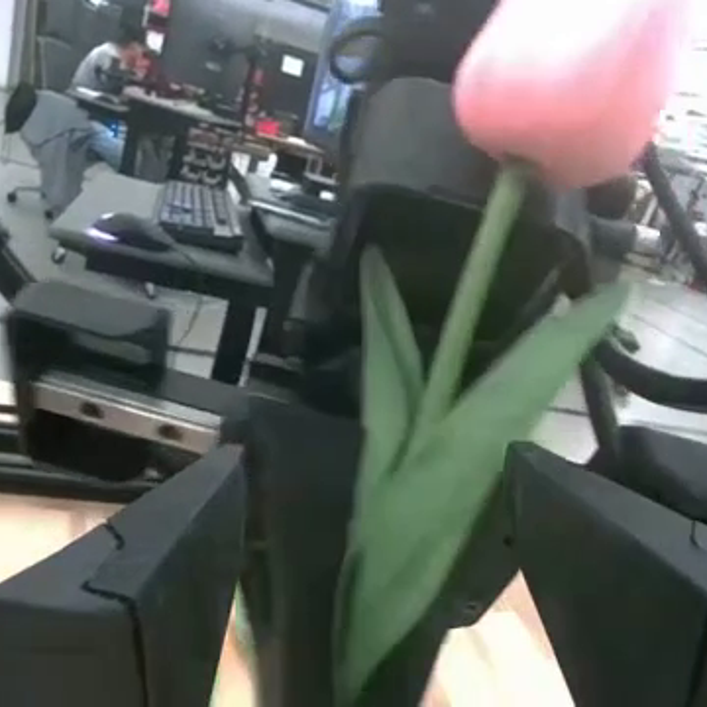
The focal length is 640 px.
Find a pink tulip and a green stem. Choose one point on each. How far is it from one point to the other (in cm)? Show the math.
Pink tulip: at (564, 69), depth ≈ 11.2 cm
Green stem: at (507, 187), depth ≈ 12.4 cm
Difference across the image ≈ 1.9 cm
Depth difference = 12.4 - 11.2 = 1.2 cm
Total distance = √(difference across the image² + depth difference²) = √(1.9² + 1.2²) = 2.2 cm
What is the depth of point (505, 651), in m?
0.49
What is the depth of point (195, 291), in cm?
102.5
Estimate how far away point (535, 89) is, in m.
0.11
